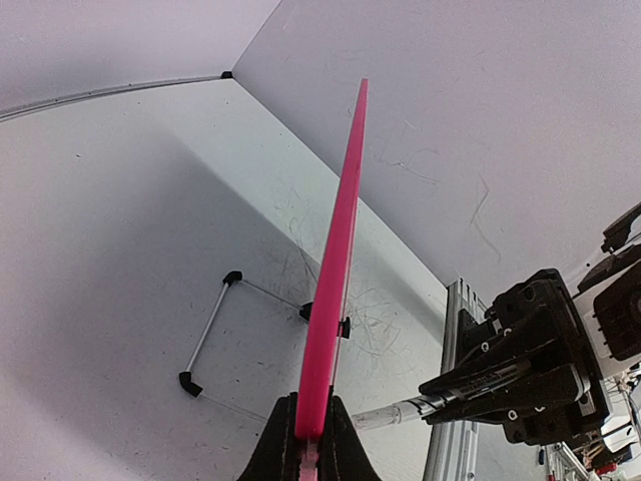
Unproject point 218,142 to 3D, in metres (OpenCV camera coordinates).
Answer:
(-0.154, -0.151, 0.538)

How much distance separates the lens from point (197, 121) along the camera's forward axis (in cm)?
53.8

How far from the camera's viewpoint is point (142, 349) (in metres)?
0.27

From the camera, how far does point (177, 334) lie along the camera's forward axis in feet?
1.00

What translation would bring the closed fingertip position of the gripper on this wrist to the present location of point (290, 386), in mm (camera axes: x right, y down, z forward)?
(-23, 114, 253)

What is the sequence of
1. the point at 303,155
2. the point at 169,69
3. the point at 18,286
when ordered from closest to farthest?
1. the point at 18,286
2. the point at 169,69
3. the point at 303,155

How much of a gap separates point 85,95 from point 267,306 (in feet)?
1.36

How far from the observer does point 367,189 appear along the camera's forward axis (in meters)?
0.76

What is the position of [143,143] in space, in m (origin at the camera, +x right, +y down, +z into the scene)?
(-0.234, -0.126, 0.425)

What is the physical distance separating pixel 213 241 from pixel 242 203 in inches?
3.73

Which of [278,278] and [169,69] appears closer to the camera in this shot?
[278,278]

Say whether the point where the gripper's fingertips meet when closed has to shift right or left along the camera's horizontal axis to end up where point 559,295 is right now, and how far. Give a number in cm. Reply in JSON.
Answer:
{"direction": "right", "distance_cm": 14.2}

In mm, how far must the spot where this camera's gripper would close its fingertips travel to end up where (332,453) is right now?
31

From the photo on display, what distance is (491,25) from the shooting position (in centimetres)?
52.2

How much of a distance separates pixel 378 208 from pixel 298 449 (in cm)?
71.9

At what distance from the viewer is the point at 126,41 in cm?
41.8

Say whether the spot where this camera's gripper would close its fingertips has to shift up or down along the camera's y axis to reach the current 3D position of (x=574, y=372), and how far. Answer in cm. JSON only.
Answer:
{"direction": "down", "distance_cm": 1.9}

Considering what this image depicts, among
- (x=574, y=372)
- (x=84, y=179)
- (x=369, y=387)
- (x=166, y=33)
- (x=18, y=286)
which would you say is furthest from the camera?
(x=166, y=33)

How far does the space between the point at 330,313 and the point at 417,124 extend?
2.209ft

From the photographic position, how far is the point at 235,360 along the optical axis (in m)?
0.33

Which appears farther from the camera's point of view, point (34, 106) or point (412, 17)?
point (412, 17)

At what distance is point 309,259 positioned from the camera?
50.2 centimetres

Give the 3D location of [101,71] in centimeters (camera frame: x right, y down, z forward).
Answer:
(-32.8, -25.3, 42.1)

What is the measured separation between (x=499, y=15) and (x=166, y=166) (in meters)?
0.66

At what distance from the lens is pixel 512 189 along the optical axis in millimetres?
639

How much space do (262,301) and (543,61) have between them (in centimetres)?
67.7

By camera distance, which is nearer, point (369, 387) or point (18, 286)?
point (18, 286)
